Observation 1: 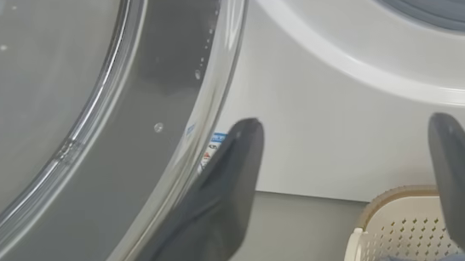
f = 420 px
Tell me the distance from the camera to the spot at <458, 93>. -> 14.9 in.
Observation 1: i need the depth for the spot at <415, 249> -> Its depth is about 18.5 in.
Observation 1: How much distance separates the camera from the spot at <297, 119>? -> I'd say 17.8 in.
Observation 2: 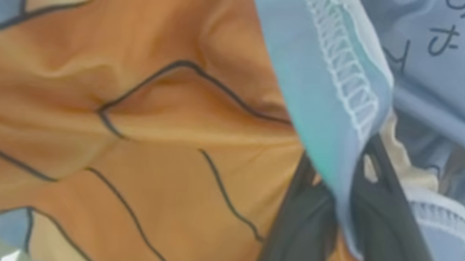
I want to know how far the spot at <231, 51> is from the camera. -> The spot at <231, 51> sits about 4.2 in away.
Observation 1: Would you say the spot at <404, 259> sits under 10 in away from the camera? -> no
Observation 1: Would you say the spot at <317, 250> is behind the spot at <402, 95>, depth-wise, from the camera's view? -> yes
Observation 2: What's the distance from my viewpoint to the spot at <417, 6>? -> Looks like 3.5 in.
